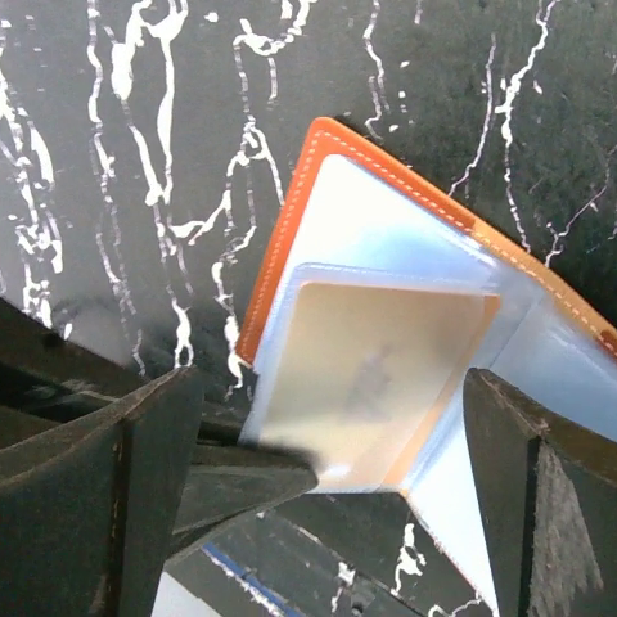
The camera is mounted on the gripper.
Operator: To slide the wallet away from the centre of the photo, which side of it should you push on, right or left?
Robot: left
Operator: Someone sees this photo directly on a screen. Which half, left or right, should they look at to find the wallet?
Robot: right
